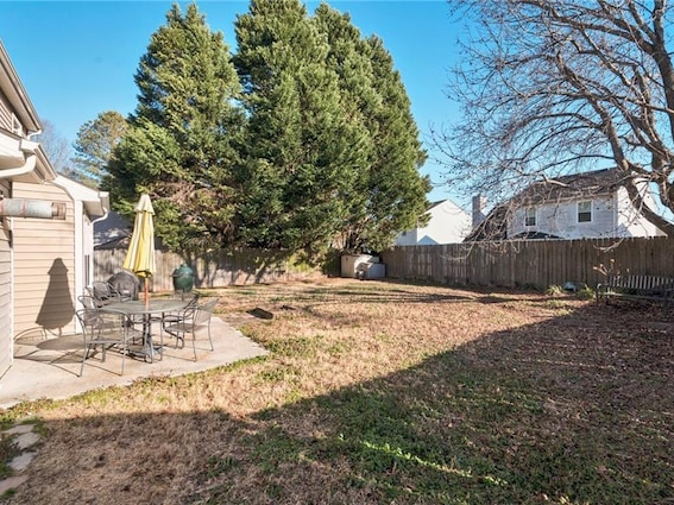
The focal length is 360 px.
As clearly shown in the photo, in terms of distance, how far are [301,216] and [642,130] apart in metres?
11.0

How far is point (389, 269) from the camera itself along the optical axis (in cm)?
1855

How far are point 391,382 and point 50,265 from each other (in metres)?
5.85

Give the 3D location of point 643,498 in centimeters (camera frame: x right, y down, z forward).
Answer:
(195, 156, 230)

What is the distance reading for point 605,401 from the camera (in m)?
3.72

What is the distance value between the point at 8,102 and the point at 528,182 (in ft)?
34.7

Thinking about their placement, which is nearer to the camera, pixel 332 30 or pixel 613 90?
pixel 613 90

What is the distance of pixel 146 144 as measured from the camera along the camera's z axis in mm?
13240

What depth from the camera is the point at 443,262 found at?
15.6 metres

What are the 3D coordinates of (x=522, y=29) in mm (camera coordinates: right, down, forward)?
(3928, -4728, 7666)

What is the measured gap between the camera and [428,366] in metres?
4.86

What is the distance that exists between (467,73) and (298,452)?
27.4ft

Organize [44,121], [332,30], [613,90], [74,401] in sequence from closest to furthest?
[74,401]
[613,90]
[332,30]
[44,121]

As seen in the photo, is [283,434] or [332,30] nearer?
[283,434]

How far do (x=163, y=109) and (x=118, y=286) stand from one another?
893 centimetres

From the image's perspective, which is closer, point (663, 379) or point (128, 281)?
point (663, 379)

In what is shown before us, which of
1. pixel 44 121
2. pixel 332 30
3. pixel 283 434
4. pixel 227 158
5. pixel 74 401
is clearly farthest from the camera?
pixel 44 121

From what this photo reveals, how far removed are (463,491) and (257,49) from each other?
16.8 meters

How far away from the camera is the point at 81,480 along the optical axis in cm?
250

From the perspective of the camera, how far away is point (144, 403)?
3.68 m

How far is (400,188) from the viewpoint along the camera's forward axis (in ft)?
58.1

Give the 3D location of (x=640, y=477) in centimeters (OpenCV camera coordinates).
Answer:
(210, 156, 250)

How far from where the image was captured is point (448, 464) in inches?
106
